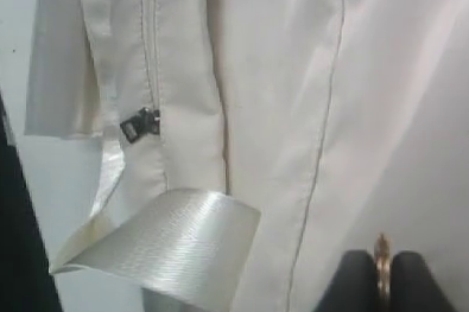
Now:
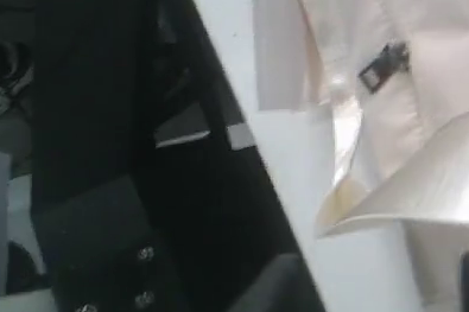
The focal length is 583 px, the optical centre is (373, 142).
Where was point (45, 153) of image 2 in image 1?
out of view
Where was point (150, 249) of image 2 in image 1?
out of view
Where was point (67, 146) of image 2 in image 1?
out of view
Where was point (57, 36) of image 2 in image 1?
out of view
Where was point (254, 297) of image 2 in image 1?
on the gripper
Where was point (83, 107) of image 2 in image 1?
out of view
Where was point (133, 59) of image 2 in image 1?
out of view
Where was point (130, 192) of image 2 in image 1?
out of view
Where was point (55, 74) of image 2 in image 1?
out of view
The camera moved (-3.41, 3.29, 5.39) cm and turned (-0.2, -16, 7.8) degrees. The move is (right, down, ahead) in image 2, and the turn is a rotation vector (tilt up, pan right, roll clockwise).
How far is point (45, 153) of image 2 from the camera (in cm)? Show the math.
Match in image 1: out of view, so can't triangulate
Depth ≈ 47.5 cm
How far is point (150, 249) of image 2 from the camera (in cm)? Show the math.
Match in image 1: out of view, so can't triangulate
Depth ≈ 38.0 cm
